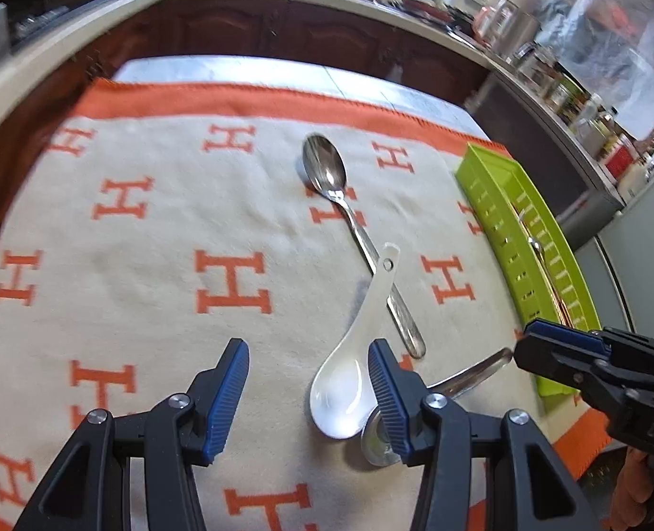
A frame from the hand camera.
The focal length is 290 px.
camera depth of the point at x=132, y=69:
280 mm.
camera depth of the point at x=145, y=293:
148 mm.
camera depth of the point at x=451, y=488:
44 mm.
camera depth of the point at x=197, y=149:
218 mm.
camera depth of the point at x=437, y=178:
298 mm.
